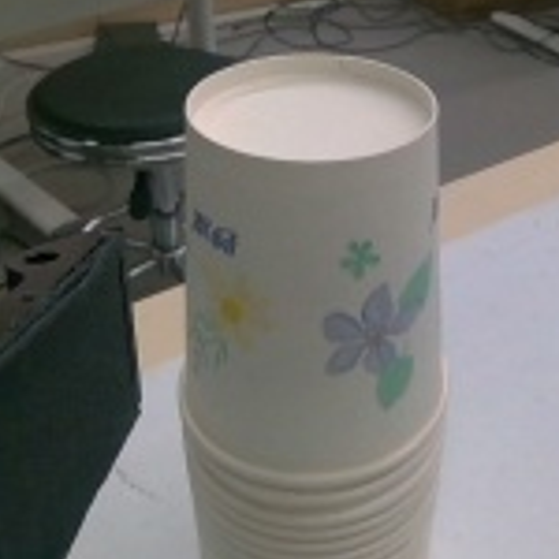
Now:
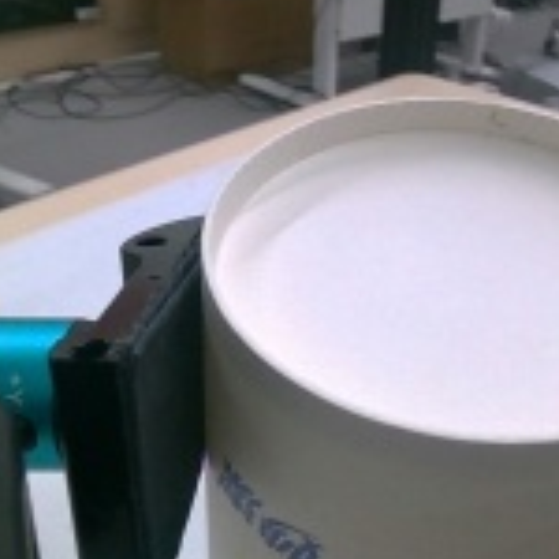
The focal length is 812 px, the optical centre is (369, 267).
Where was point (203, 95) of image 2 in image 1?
[451, 31]
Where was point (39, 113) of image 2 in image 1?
[293, 42]
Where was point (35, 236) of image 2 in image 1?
hidden
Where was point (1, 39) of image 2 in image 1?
out of view
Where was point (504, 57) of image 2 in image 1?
out of view
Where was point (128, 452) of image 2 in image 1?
on the gripper
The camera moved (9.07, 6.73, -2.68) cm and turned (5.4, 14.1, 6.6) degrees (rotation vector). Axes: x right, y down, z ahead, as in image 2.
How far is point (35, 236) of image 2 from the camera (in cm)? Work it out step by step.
Same point in image 1: hidden, so can't triangulate
Estimated depth: about 44.6 cm
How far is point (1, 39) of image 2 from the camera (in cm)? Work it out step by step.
Same point in image 1: out of view, so can't triangulate
Estimated depth: about 254.9 cm
